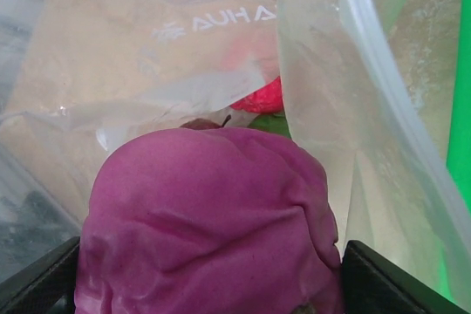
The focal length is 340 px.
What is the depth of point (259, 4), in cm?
35.5
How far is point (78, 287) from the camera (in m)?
0.085
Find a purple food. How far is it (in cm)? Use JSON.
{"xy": [207, 239], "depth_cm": 8.2}
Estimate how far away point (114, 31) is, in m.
0.458
